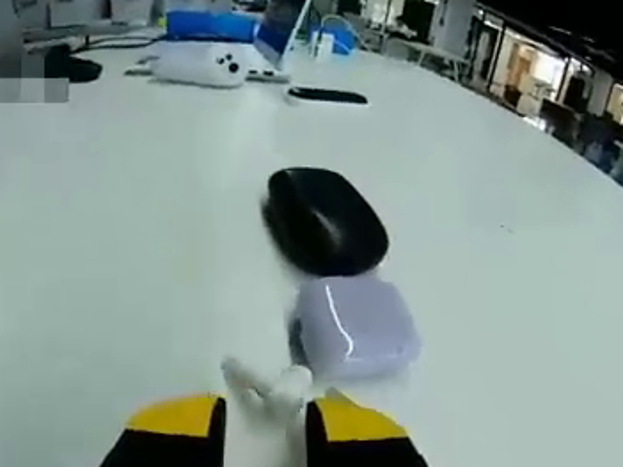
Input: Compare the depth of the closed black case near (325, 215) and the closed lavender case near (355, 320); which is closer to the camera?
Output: closed lavender case
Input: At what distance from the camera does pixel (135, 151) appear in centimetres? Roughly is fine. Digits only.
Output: 27
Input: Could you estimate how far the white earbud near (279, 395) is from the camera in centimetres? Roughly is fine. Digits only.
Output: 12
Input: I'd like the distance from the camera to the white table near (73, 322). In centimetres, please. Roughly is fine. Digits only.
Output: 13
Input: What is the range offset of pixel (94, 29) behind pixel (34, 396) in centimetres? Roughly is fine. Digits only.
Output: 143
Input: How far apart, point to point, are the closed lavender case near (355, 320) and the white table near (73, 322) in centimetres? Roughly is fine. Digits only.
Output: 12
